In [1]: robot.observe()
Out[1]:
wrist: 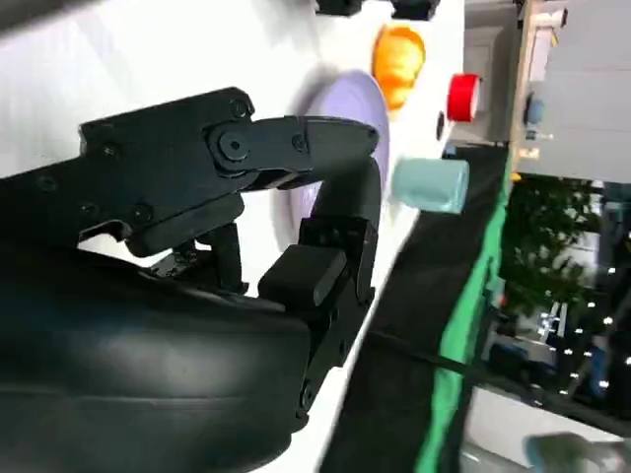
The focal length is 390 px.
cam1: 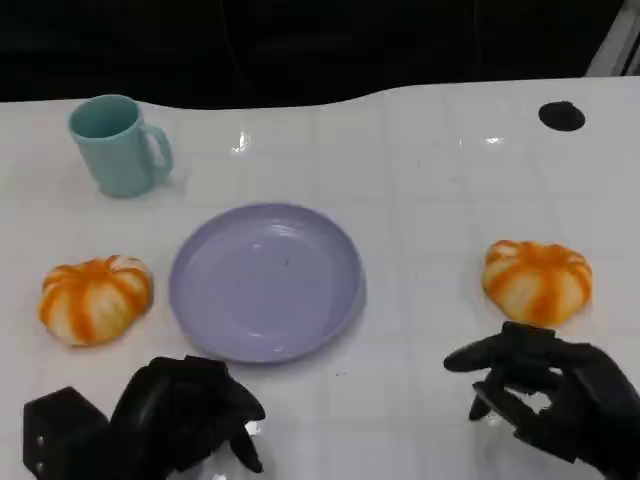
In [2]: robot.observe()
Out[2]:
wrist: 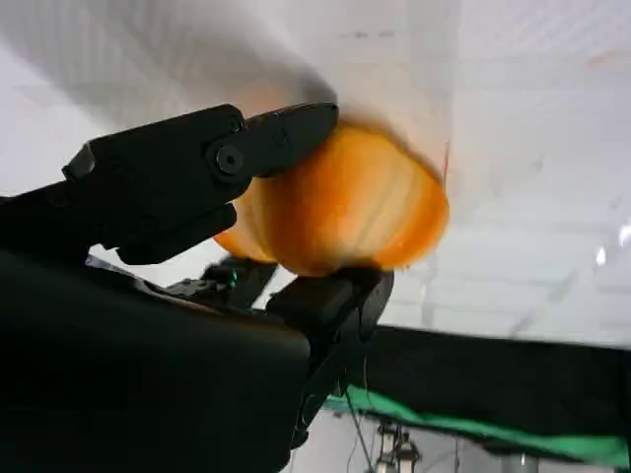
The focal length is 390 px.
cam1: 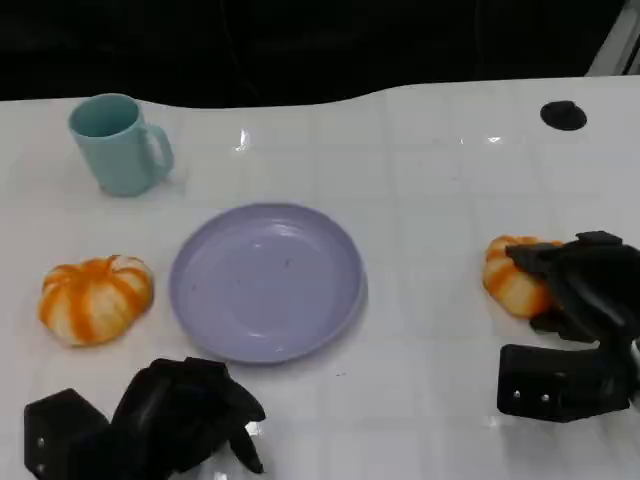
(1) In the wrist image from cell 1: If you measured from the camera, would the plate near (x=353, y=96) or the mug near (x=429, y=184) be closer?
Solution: The plate is nearer.
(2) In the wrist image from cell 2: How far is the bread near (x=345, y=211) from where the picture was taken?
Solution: I'd say 12.3 centimetres.
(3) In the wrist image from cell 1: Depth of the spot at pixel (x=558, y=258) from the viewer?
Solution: It's about 429.1 centimetres away.
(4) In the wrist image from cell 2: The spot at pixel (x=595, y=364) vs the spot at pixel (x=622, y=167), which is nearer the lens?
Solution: I'd say the spot at pixel (x=622, y=167).
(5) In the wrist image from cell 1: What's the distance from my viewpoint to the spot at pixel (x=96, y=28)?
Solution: I'd say 17.2 centimetres.
